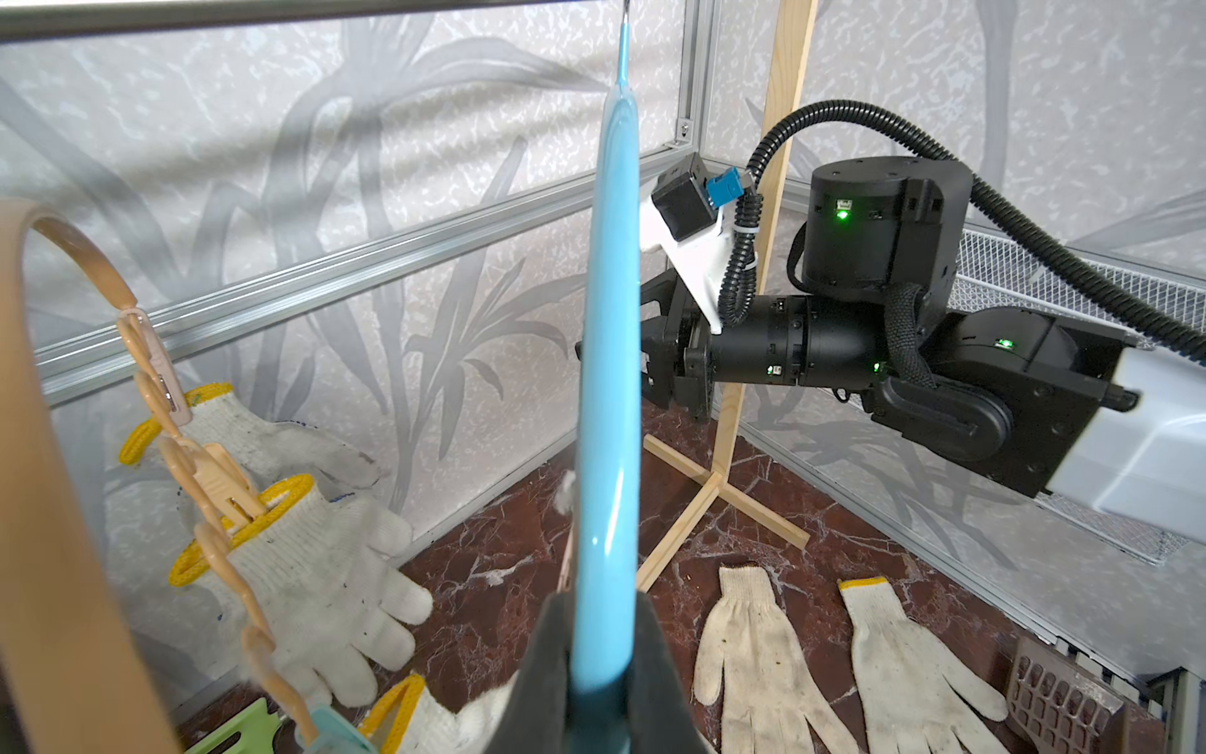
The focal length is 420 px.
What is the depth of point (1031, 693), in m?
0.45
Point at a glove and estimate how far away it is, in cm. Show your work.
Location: (747, 645)
Opposite edges: (706, 704), (802, 653)
Size in the image = √((802 - 706)² + (704 - 653)²) = 109 px
Real size ≈ 12.5 cm
Distance = focal length · real size / size in the image = 420 · 12.5 / 109 = 48.2 cm
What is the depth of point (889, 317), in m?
0.22
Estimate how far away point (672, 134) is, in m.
0.62
